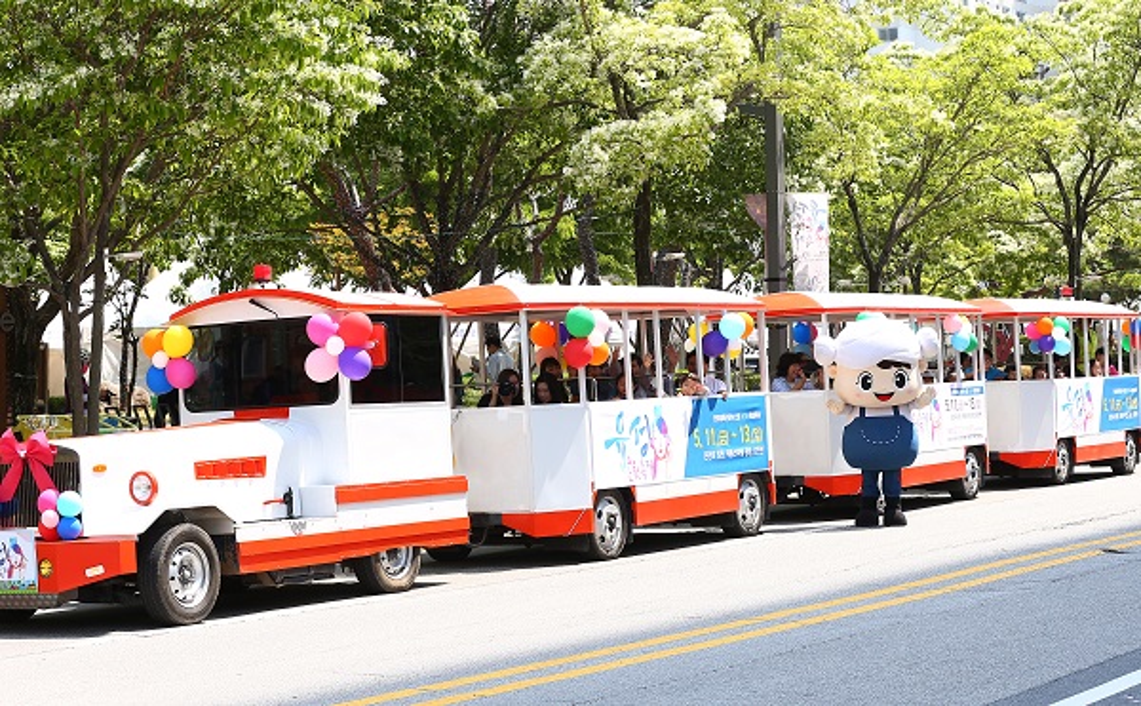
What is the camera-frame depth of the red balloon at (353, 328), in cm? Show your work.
Edges: (355, 312), (355, 347)
Physical size across the view ≈ 28.2 cm
Size in pixels = 347 − 312 = 35 px
Focal length ≈ 1820 px
Distance = focal length × physical size ÷ size in pixels = 1820 × 28.2 ÷ 35 = 1466.4 cm
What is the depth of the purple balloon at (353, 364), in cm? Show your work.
Edges: (337, 364), (372, 364)
Physical size across the view ≈ 27.9 cm
Size in pixels = 372 − 337 = 35 px
Distance = focal length × physical size ÷ size in pixels = 1820 × 27.9 ÷ 35 = 1450.8 cm
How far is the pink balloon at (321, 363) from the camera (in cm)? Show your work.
Edges: (321, 348), (321, 383)
Physical size across the view ≈ 28.0 cm
Size in pixels = 383 − 348 = 35 px
Distance = focal length × physical size ÷ size in pixels = 1820 × 28.0 ÷ 35 = 1456.0 cm
